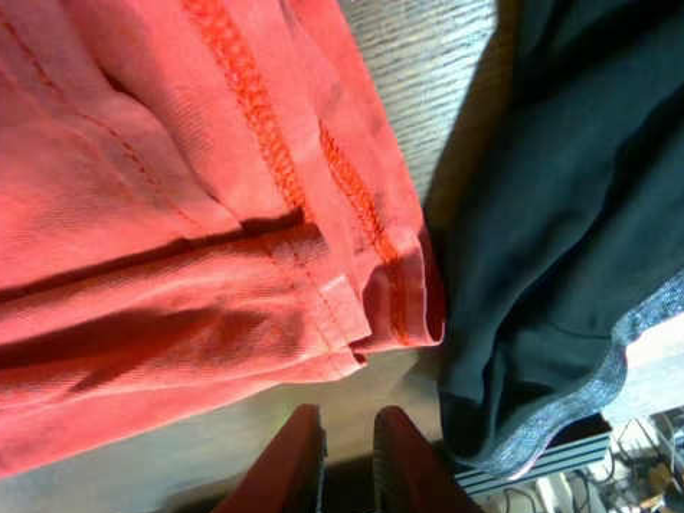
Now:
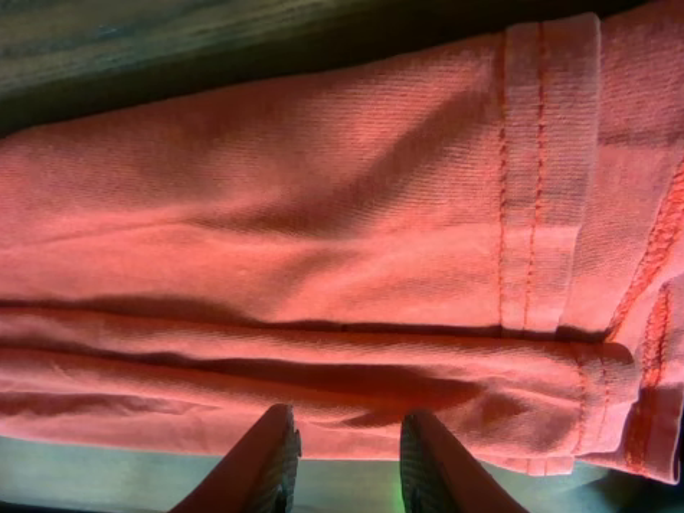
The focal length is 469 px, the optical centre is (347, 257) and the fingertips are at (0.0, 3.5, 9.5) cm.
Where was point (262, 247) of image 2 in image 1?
out of view
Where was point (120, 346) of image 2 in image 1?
out of view
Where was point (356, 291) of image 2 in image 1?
out of view
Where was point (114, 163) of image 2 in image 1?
out of view
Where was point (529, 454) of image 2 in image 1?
[283, 363]
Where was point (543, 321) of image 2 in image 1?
[215, 220]
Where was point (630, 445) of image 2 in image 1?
[394, 322]
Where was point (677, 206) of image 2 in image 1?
[231, 50]
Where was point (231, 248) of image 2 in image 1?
out of view
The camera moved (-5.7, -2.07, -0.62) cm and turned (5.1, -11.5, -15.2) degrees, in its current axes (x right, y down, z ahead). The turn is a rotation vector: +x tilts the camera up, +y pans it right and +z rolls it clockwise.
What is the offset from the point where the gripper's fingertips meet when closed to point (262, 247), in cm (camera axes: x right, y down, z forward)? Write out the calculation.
Match in image 1: out of view, so can't triangulate
Estimated depth ≈ 12.0 cm
Right of the camera = (x - centre x) × depth / focal length = (262 - 347) × 12.0 / 469 = -2.2 cm
Down from the camera = (y - centre y) × depth / focal length = (247 - 257) × 12.0 / 469 = -0.3 cm
Offset = (right, down, depth) - fingertips = (-2.2, -0.3, 12.0) - (0.0, 3.5, 9.5) = (-2.2, -3.8, 2.5) cm
Would closing now pinch that exact spot? no
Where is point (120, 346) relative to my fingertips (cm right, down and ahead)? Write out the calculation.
Match in image 1: out of view, so can't triangulate
Estimated depth ≈ 15.7 cm
Right of the camera = (x - centre x) × depth / focal length = (120 - 347) × 15.7 / 469 = -7.6 cm
Down from the camera = (y - centre y) × depth / focal length = (346 - 257) × 15.7 / 469 = 3.0 cm
Offset = (right, down, depth) - fingertips = (-7.6, 3.0, 15.7) - (0.0, 3.5, 9.5) = (-7.6, -0.5, 6.2) cm
Would closing now pinch that exact spot? no
